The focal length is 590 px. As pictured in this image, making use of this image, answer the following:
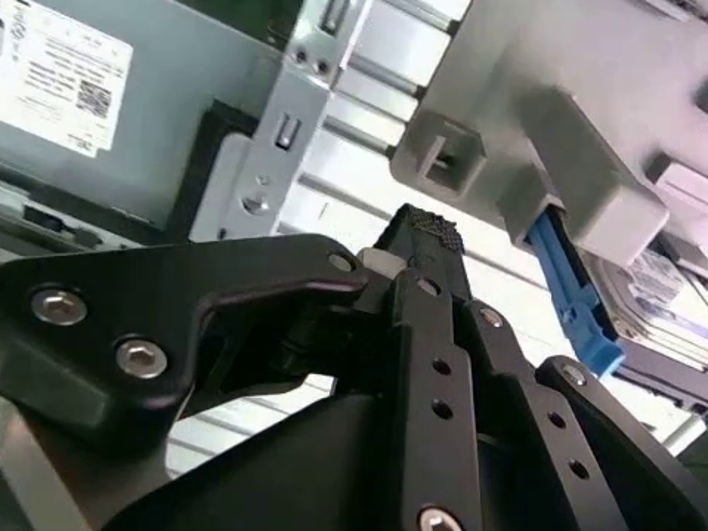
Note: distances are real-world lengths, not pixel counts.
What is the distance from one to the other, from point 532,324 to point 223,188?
0.973 feet

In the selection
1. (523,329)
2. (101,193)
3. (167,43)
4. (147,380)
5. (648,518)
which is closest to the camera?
(147,380)

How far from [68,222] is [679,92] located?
0.316 metres

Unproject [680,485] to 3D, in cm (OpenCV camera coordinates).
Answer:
(5.3, 3.6, 9.2)

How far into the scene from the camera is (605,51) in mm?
316

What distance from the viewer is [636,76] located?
320 mm

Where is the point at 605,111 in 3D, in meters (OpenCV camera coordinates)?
(0.145, -0.089, 0.332)

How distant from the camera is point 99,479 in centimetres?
6.7

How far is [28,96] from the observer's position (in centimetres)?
19.6

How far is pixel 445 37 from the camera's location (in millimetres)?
325

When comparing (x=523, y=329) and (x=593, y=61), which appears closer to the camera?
(x=593, y=61)

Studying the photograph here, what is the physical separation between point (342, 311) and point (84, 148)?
139 millimetres

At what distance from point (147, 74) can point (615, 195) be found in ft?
0.546

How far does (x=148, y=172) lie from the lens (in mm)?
206

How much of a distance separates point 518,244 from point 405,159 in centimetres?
8.6

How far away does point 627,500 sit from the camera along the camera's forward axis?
96mm

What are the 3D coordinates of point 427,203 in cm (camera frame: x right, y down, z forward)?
(4.8, -4.0, 37.5)

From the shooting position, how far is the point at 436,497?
0.217ft

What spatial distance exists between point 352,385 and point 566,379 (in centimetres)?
4.1

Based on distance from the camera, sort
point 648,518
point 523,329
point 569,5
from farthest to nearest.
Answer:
point 523,329
point 569,5
point 648,518

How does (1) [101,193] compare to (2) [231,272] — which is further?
(1) [101,193]

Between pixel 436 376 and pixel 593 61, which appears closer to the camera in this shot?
pixel 436 376

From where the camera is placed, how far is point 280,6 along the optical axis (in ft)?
0.748
